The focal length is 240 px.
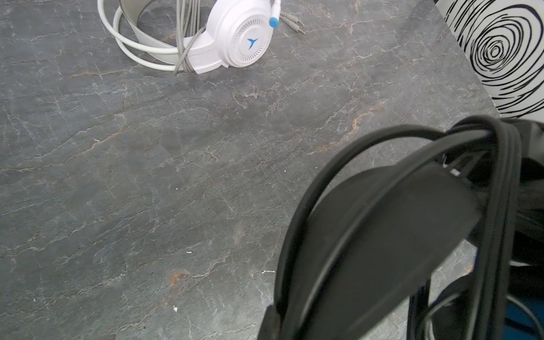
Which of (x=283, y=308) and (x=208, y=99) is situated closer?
(x=283, y=308)

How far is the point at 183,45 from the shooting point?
0.302m

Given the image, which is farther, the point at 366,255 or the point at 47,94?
the point at 47,94

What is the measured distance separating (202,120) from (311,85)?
18.2cm

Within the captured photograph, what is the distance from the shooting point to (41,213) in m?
0.261

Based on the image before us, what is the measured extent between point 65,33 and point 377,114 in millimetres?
462

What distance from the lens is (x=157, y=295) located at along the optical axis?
0.251 metres

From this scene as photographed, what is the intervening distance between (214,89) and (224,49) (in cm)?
5.7

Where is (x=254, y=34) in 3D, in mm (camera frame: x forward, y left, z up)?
(322, 21, 166)

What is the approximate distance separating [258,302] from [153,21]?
39.7cm

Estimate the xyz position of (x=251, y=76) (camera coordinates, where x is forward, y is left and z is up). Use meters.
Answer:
(0.374, 0.030, 0.133)

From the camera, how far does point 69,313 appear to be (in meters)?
0.234

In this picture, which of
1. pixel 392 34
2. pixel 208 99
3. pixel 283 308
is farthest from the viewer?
pixel 392 34

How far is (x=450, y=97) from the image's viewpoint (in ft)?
1.469

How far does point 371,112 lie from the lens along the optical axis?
1.294 ft

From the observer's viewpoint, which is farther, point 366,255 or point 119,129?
point 119,129

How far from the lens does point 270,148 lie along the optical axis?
0.336m

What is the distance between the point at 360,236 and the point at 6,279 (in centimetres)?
32.8

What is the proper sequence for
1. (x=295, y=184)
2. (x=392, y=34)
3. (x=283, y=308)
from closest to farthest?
(x=283, y=308) → (x=295, y=184) → (x=392, y=34)

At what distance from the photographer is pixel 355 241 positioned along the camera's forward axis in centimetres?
7.5

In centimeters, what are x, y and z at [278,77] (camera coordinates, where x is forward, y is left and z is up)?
(38.4, -1.1, 13.6)

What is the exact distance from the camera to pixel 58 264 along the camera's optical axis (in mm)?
247

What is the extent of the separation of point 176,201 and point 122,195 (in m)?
0.057
